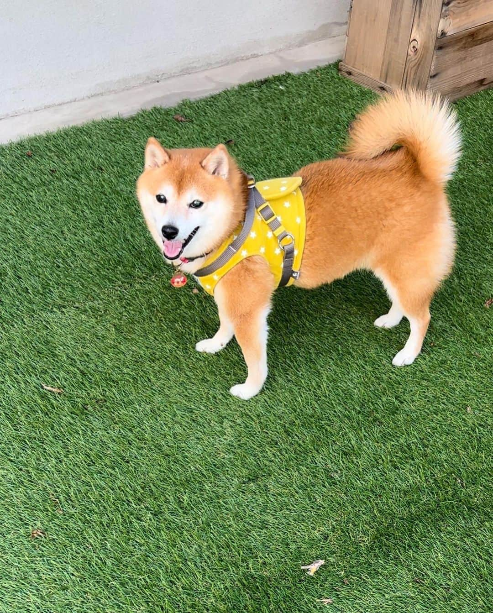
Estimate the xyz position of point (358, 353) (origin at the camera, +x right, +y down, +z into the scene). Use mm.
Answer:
(505, 214, 2605)

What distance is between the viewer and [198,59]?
15.1 feet

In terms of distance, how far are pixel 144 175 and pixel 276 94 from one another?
8.28ft

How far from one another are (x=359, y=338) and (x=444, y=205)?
28.1 inches

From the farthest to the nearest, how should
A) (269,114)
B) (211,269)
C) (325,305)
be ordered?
1. (269,114)
2. (325,305)
3. (211,269)

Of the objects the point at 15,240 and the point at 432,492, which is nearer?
the point at 432,492

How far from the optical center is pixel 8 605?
5.77ft

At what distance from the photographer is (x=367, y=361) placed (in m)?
2.57

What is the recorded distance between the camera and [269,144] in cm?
377

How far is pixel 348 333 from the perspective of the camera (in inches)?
106

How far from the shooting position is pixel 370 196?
221cm

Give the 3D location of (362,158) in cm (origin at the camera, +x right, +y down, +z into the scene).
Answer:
(48, -61, 238)

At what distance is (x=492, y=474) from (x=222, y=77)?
11.7 ft

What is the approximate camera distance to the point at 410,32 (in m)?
3.96

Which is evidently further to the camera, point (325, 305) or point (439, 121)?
point (325, 305)

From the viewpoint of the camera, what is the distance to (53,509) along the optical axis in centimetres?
201

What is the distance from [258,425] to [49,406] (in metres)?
0.84

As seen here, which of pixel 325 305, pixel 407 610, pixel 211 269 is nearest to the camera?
pixel 407 610

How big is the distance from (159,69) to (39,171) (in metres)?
1.49

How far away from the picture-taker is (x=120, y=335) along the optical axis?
2.63m

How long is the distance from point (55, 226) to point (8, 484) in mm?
1580

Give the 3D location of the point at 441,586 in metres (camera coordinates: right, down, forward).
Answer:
(0.63, 0.90, 1.85)

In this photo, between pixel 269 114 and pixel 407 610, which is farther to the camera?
pixel 269 114
